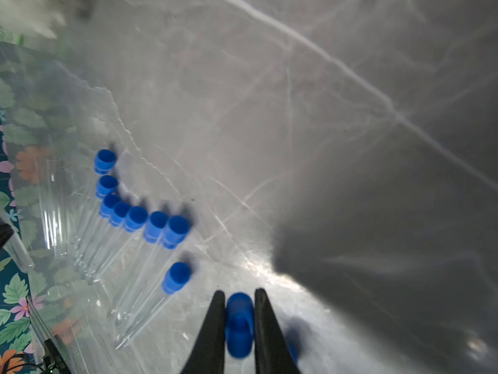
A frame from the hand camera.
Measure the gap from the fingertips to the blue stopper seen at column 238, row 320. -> 0.012 m
